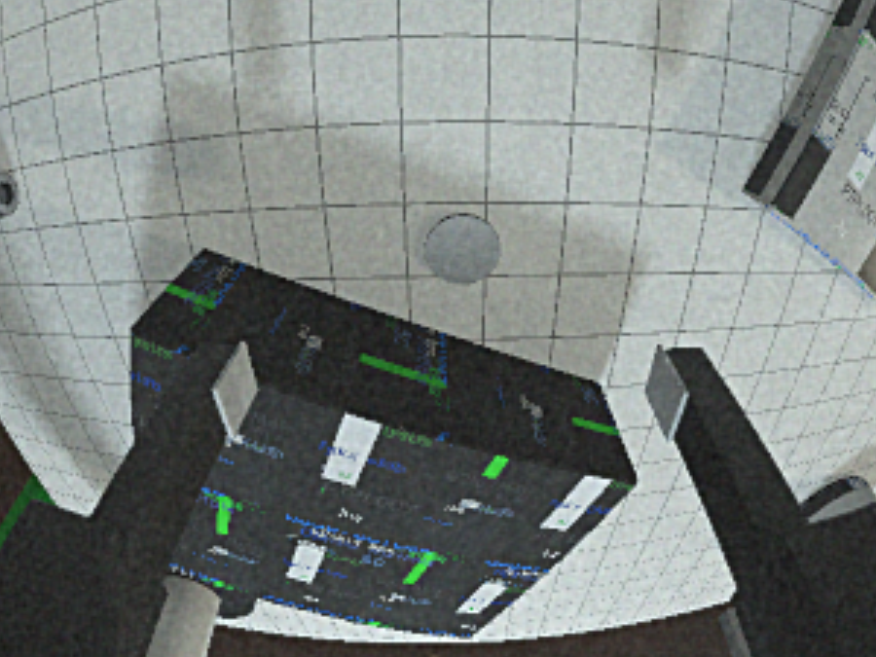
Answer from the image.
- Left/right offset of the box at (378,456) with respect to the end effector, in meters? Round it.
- Left by 0.02 m.
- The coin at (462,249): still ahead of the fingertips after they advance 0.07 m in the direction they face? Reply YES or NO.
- NO.
